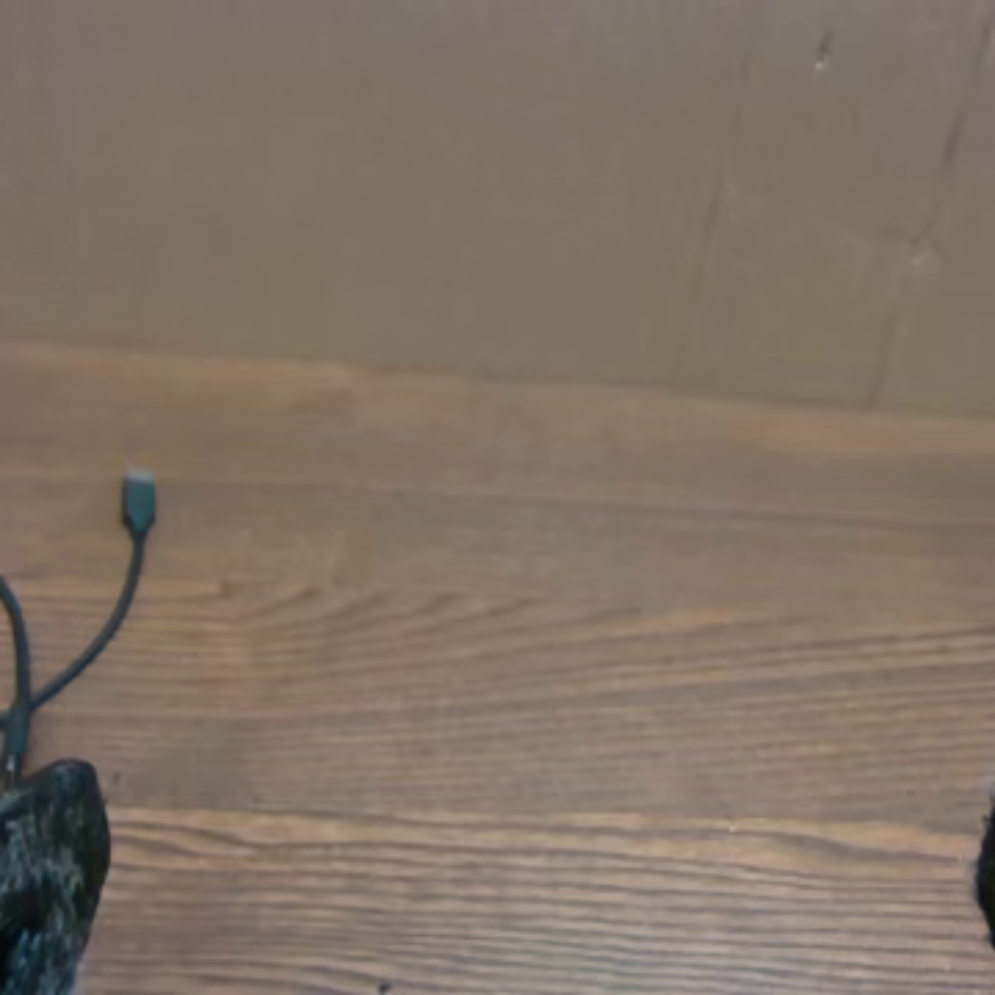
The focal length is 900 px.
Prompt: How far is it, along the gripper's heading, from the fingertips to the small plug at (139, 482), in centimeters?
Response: 31.0

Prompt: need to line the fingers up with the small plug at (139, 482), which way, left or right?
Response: left

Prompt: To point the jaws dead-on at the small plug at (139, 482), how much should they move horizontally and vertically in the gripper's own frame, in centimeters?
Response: left 19.5, down 10.6

